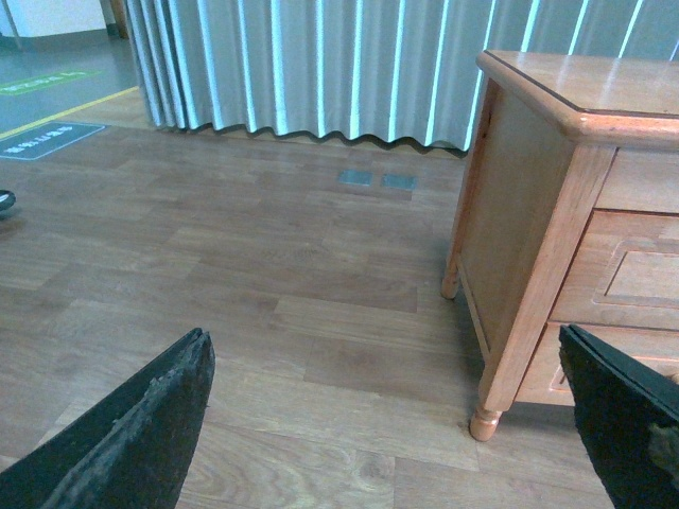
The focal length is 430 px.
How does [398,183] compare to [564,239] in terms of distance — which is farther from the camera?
[398,183]

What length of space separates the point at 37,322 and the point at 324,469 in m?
0.682

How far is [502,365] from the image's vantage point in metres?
0.569

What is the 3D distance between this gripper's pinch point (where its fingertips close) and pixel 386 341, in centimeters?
78.5

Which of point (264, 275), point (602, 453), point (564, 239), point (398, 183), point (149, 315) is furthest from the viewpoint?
point (398, 183)

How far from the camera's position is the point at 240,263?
1.093 m

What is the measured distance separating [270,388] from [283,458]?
13.9 centimetres

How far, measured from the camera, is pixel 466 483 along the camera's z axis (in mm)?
617

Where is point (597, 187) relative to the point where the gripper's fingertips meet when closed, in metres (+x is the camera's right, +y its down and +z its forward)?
(0.243, -0.090, 0.309)

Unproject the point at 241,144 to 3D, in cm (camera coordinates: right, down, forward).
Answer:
(-44.4, -52.5, 191.9)

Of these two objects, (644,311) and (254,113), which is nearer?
(644,311)

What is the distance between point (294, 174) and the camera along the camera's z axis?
5.376ft

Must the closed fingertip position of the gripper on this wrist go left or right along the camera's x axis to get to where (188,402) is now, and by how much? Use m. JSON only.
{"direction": "left", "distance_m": 0.041}

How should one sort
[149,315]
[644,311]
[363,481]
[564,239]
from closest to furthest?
[564,239]
[644,311]
[363,481]
[149,315]

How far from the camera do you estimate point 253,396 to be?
740mm

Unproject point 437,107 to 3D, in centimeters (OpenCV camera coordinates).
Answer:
(42.3, -65.6, 181.1)

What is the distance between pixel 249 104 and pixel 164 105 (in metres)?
0.414

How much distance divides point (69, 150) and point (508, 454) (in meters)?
1.977

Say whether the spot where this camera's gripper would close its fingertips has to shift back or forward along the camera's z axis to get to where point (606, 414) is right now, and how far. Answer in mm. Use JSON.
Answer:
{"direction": "back", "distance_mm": 19}

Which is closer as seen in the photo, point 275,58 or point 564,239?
point 564,239

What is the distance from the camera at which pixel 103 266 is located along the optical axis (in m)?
1.056

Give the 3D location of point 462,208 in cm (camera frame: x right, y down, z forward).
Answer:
(25.2, -10.7, 86.8)

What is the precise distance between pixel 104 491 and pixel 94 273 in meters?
1.125

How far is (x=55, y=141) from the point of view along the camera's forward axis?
188.0cm

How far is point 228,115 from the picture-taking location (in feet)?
6.419

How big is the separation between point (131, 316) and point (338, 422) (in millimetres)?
512

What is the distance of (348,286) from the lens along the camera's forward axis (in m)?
1.025
